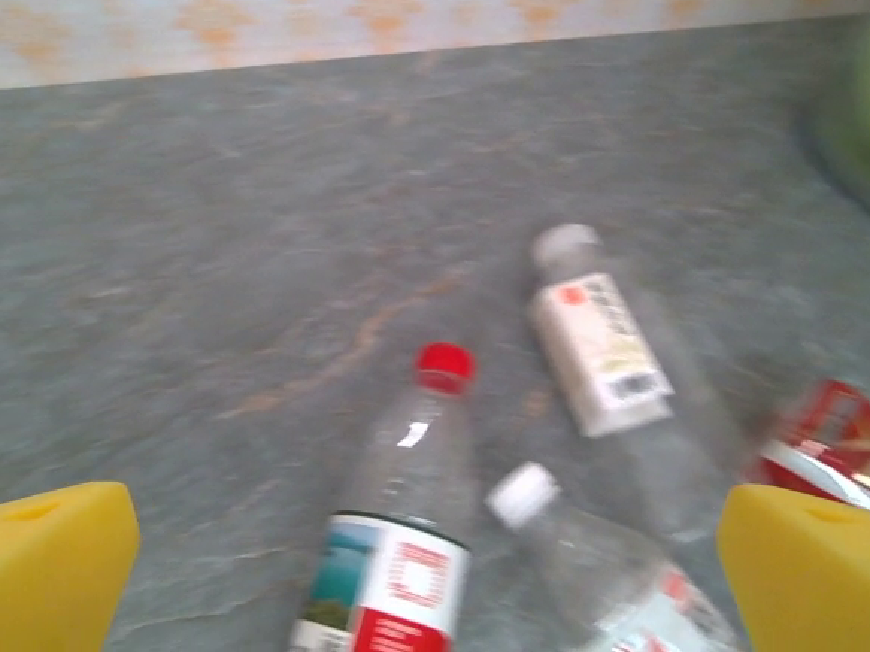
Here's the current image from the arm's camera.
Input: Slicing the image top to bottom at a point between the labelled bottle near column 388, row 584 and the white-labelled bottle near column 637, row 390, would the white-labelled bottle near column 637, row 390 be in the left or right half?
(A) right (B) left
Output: A
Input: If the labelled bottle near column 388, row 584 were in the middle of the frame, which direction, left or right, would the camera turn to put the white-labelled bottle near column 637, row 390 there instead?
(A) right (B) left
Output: A
